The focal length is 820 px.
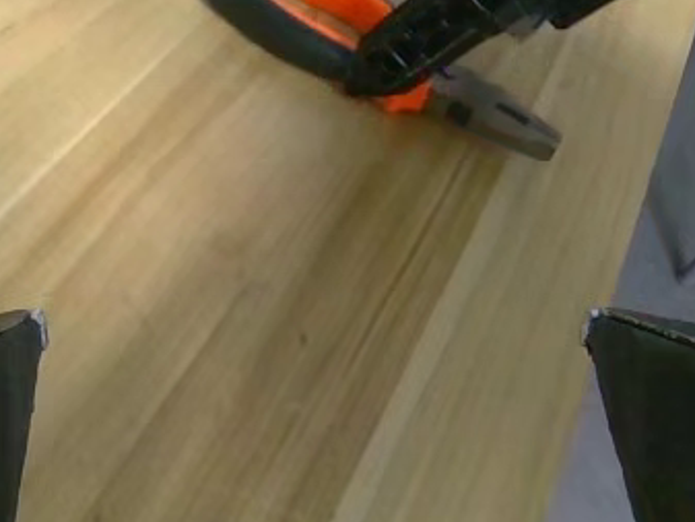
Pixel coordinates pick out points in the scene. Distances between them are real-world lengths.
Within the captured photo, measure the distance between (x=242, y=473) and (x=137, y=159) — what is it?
120 mm

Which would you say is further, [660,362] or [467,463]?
[467,463]

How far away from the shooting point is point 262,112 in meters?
0.313

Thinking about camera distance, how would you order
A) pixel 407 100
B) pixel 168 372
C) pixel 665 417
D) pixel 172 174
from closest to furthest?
pixel 665 417 → pixel 168 372 → pixel 172 174 → pixel 407 100

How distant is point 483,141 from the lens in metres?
0.334

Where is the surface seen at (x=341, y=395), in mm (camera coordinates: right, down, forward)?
(-2, 41, 247)

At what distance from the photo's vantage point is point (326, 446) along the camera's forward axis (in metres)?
0.236

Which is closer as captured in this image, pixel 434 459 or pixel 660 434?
pixel 660 434

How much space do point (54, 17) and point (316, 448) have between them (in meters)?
0.202

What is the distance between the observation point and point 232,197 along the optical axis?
28.3 centimetres

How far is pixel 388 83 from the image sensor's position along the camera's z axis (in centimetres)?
31.8

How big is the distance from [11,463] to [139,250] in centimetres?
17.6

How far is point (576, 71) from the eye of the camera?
0.381 m

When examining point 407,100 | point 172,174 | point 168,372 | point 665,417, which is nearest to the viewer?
point 665,417

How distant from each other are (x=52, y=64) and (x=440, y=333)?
0.570 feet

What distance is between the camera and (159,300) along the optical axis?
25.0cm

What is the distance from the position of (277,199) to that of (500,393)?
0.099 meters

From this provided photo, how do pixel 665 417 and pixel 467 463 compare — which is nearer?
pixel 665 417

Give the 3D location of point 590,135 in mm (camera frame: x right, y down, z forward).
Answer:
(101, -53, 355)

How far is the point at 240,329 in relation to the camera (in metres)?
0.252

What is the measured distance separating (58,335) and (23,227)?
1.66 inches

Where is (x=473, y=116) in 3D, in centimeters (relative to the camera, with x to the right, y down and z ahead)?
(4.8, -5.6, 32.6)

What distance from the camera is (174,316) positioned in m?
0.248
